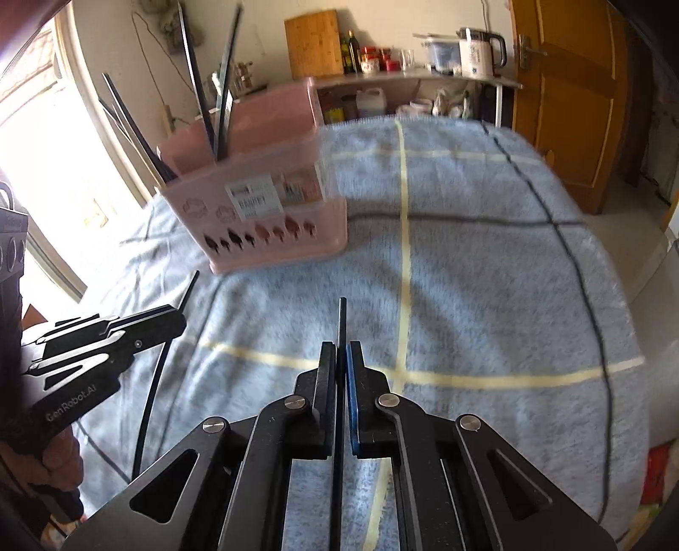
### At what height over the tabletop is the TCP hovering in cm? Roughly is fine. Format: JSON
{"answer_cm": 4}

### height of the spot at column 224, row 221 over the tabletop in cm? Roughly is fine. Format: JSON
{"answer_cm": 5}

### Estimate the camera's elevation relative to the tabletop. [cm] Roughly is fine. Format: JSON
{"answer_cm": 16}

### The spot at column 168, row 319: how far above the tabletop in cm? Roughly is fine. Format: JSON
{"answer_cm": 6}

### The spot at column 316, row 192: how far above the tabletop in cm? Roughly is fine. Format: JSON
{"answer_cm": 6}

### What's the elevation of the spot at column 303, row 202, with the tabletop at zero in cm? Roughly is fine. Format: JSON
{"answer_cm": 5}

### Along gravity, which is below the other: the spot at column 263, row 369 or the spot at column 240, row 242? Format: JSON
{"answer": "spot at column 263, row 369"}

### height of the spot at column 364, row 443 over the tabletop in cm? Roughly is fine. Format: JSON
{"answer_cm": 8}

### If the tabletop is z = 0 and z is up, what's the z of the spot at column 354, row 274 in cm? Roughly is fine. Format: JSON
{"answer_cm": 0}

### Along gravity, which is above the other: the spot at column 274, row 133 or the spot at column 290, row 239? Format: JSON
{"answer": "spot at column 274, row 133"}

